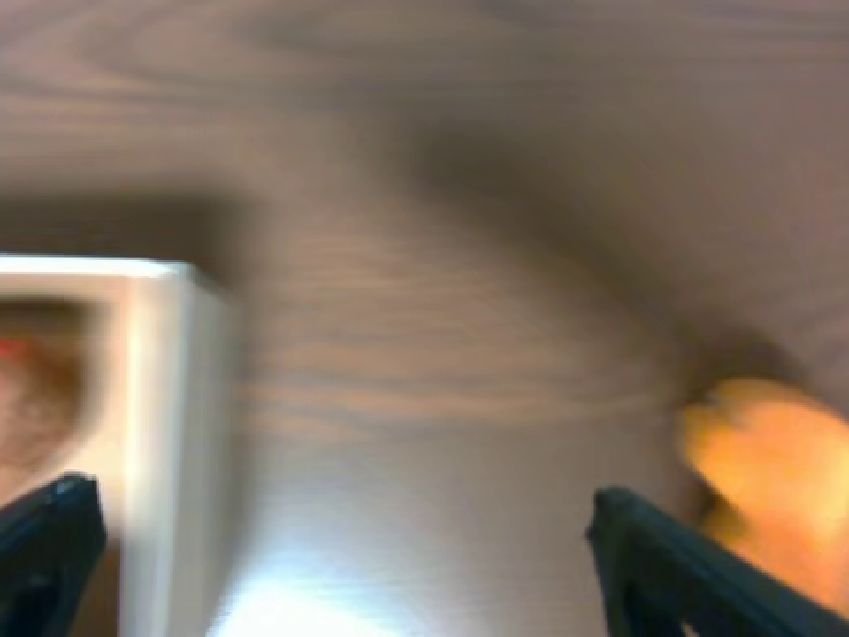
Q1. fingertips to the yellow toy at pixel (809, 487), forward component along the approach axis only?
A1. 0.124 m in the pointing direction.

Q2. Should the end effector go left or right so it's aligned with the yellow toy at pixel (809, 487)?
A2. Right, that's it.

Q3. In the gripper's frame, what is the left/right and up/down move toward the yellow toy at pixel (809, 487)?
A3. It's 0.203 m to the right and 0.100 m down.

